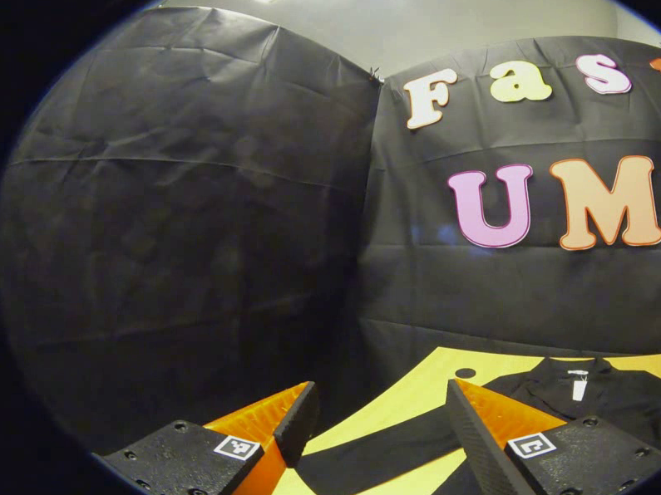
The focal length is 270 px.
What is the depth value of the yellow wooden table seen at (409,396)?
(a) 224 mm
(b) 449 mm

(b) 449 mm

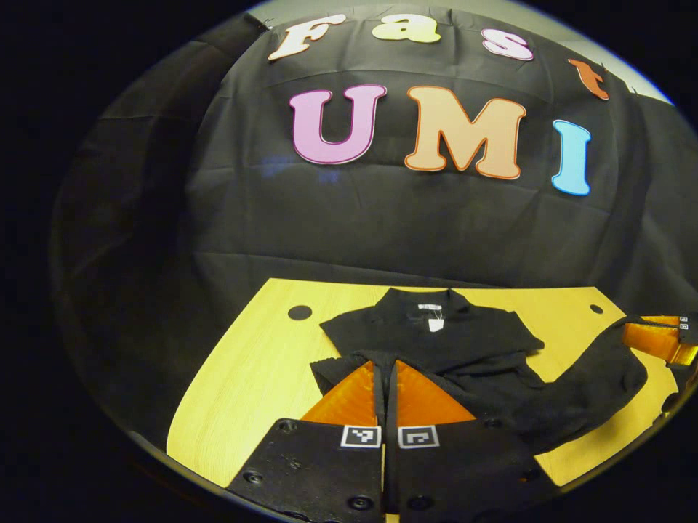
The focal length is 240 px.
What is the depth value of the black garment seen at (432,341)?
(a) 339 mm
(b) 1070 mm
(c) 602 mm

(a) 339 mm

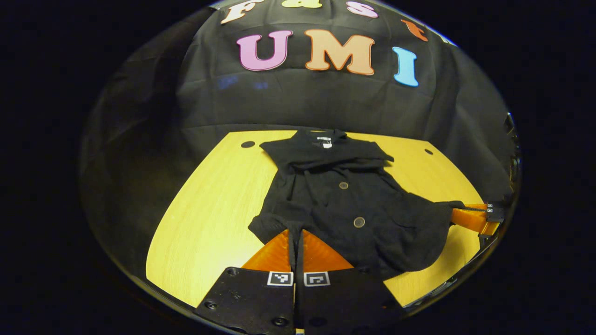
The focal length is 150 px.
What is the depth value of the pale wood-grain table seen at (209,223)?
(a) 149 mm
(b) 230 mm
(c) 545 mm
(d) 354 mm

(b) 230 mm

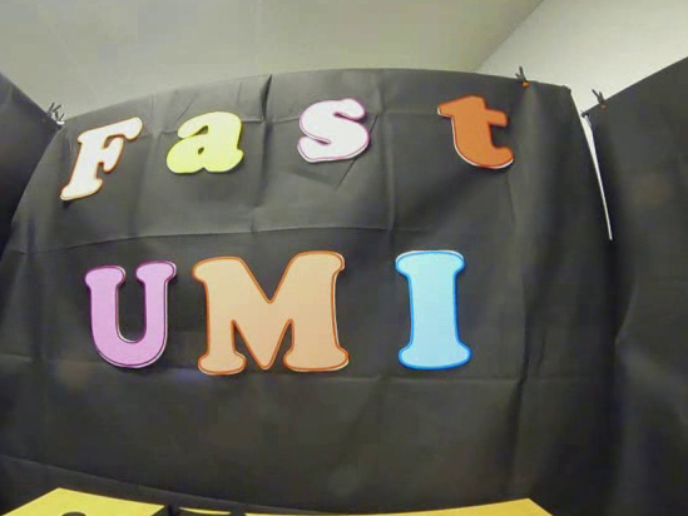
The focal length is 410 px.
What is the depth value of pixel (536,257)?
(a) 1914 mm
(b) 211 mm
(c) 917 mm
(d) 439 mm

(c) 917 mm

